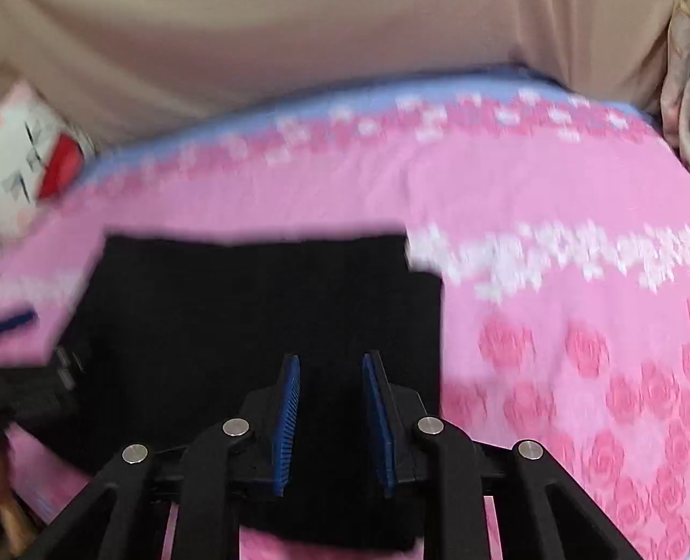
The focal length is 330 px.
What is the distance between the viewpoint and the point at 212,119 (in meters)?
0.563

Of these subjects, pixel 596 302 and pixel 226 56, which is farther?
pixel 226 56

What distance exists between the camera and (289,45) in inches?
15.40

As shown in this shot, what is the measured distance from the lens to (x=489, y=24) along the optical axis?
33.8cm

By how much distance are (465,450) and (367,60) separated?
51.4 centimetres

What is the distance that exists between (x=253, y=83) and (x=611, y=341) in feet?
1.903

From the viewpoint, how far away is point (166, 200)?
1.317 feet

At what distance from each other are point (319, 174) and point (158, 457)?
328mm

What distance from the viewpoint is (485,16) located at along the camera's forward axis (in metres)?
0.327

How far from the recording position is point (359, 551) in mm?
119

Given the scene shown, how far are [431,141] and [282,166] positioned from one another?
18.2 centimetres

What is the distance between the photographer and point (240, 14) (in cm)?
33.6

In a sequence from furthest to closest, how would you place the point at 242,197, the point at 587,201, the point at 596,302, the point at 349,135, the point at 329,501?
the point at 349,135 > the point at 242,197 > the point at 587,201 > the point at 596,302 > the point at 329,501

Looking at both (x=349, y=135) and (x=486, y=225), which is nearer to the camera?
(x=486, y=225)

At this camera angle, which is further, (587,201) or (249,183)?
(249,183)

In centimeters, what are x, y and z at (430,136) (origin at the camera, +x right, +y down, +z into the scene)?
(10.4, -17.1, 36.4)

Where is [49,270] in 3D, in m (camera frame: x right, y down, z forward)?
(-0.464, -0.016, 0.371)

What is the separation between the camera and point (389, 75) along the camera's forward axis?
46.1 cm

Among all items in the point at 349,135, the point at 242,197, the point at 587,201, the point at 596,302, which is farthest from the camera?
the point at 349,135

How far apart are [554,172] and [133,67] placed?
678mm

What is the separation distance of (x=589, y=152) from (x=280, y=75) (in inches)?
18.06

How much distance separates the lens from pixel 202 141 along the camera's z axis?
532mm

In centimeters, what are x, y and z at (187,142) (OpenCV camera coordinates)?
(-30.2, -26.8, 55.5)
